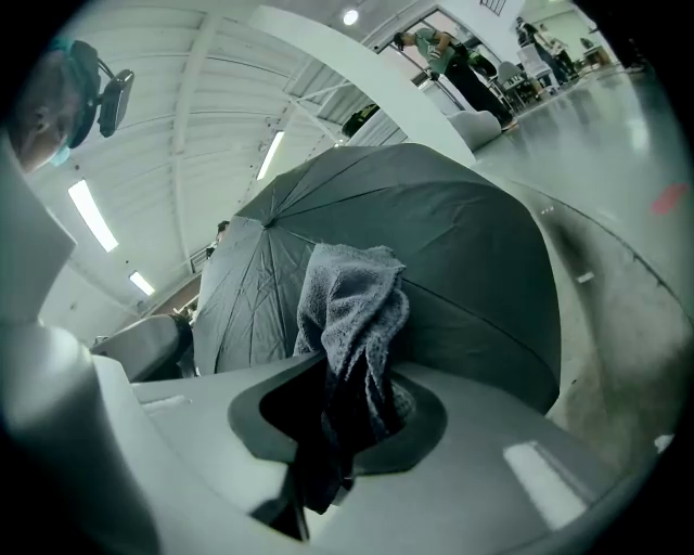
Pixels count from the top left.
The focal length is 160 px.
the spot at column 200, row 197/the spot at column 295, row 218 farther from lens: The spot at column 200, row 197
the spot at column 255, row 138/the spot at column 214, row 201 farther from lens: The spot at column 214, row 201
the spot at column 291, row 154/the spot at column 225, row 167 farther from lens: The spot at column 291, row 154
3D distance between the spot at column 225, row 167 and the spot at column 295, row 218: 12ft
